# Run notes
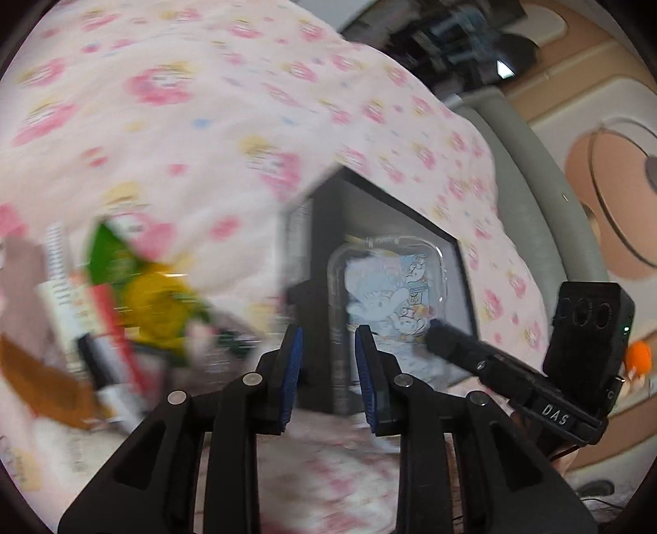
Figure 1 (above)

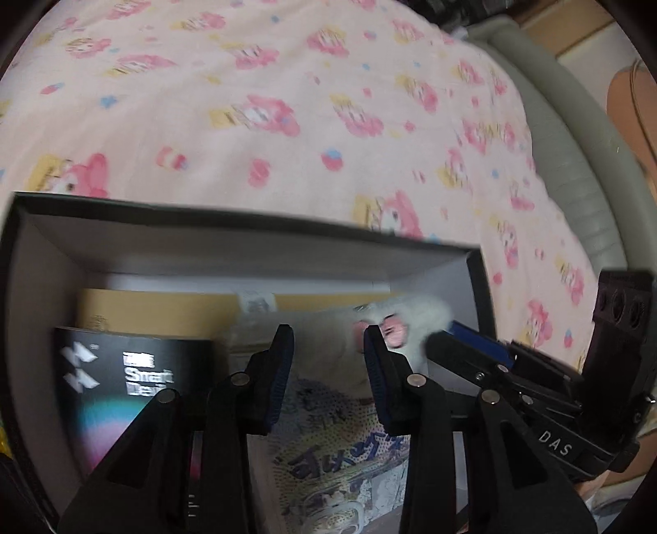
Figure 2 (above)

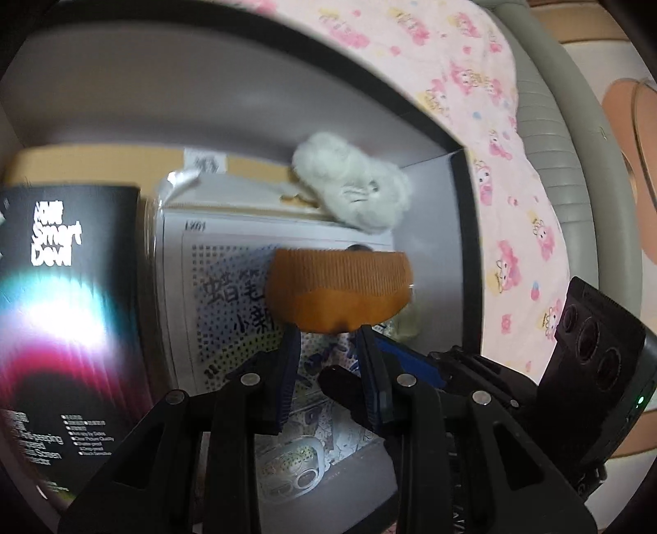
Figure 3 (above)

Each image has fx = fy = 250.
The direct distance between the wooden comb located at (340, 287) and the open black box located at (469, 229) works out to 0.107 meters.
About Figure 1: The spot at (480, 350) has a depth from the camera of 0.119 meters.
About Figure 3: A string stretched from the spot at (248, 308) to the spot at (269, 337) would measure 0.019 meters.
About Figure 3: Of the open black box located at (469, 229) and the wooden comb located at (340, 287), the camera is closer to the wooden comb.
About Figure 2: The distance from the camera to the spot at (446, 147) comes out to 0.369 meters.
